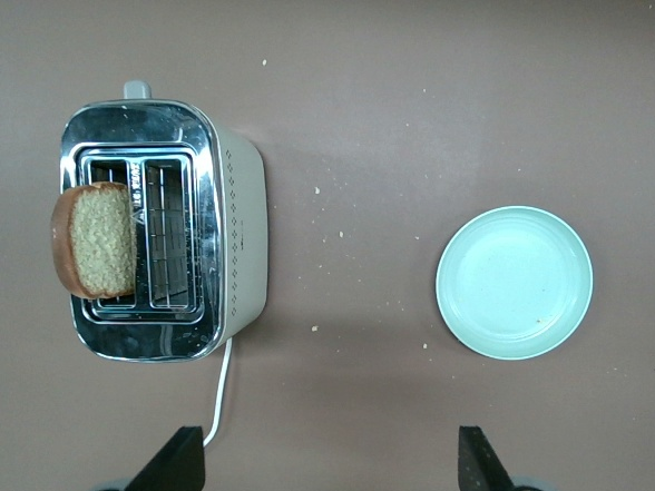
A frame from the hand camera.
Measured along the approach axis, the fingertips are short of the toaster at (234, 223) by 273 mm.
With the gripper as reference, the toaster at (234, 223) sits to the left.
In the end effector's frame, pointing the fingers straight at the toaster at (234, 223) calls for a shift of 115 mm left and 87 mm up.
